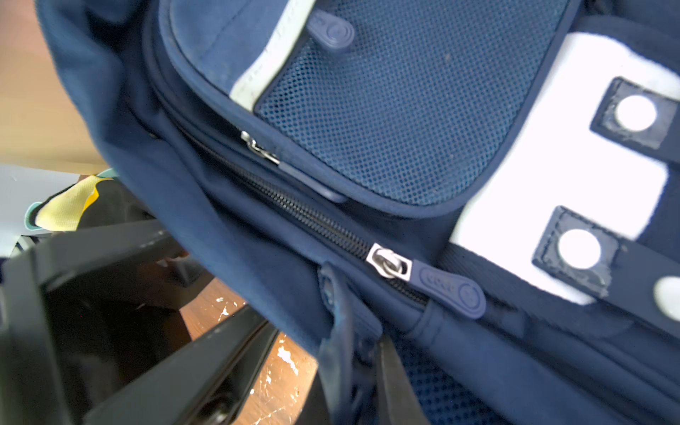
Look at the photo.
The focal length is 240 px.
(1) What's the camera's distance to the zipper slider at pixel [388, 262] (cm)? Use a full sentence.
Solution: The photo places the zipper slider at pixel [388, 262] at a depth of 10.2 cm.
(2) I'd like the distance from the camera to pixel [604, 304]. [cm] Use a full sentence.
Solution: The camera sees pixel [604, 304] at a depth of 9.5 cm.
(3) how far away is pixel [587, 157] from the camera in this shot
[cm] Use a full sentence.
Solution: Looking through the camera, pixel [587, 157] is about 10.4 cm away.
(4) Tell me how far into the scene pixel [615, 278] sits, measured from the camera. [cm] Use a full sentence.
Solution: The distance between the lens and pixel [615, 278] is 9.1 cm.
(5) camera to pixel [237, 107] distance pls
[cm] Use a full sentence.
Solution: Pixel [237, 107] lies at roughly 8.9 cm from the camera.
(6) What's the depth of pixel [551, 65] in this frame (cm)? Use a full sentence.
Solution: The distance from the camera to pixel [551, 65] is 11.4 cm.
